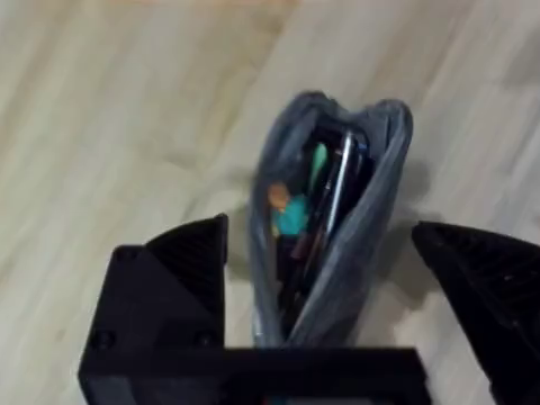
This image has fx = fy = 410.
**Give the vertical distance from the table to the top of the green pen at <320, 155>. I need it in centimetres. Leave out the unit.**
4.0

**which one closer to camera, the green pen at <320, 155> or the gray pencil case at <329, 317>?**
gray pencil case

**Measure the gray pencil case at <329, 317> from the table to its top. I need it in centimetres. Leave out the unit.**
9.4

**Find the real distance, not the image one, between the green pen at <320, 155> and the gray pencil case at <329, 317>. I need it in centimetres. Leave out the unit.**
12.8

